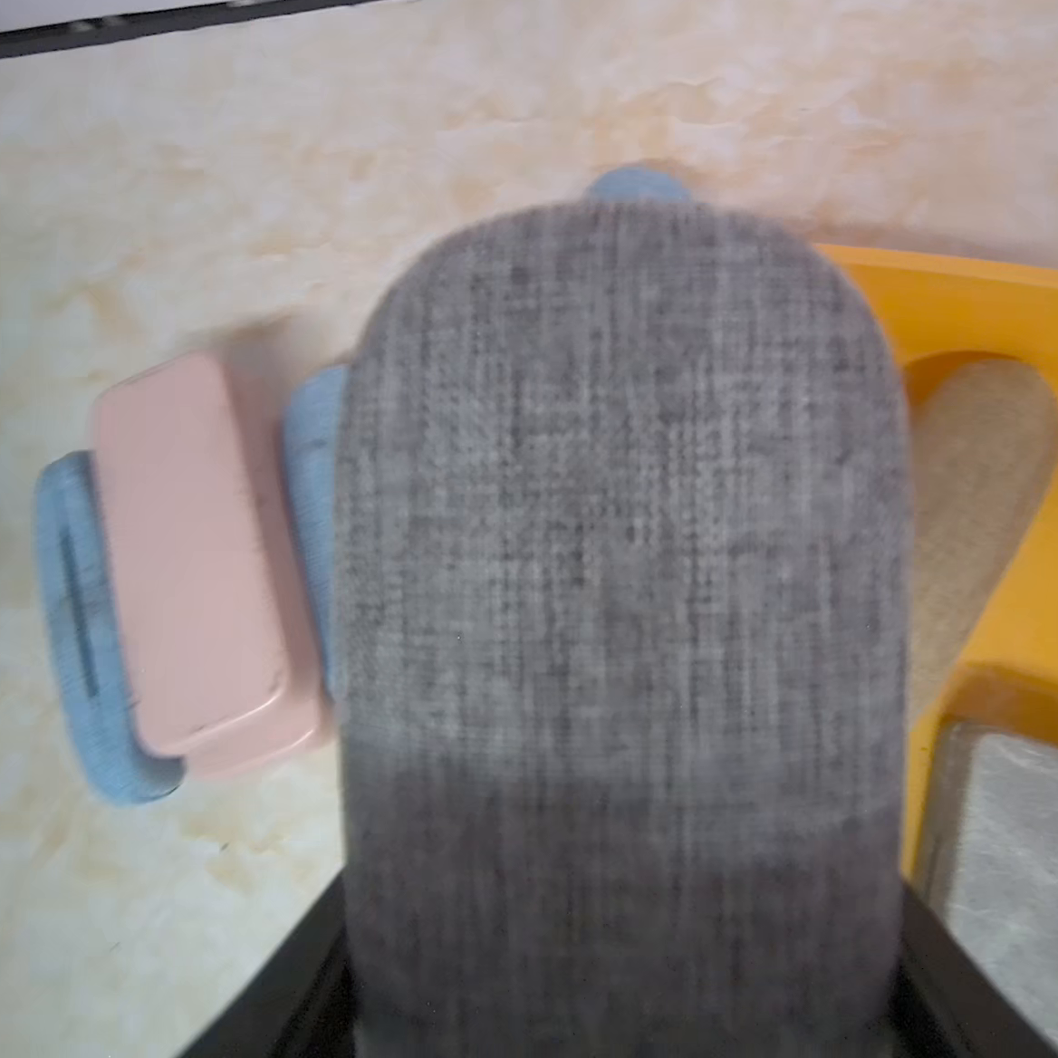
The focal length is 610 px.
Depth estimate for the pink case at (x=218, y=640), please. I need it in centimeters. Roughly is fine. Answer in JSON.
=> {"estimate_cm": 26}
The length of the pink case at (x=218, y=640) is what (centimeters)? Roughly is fine. Answer in JSON.
=> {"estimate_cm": 18}
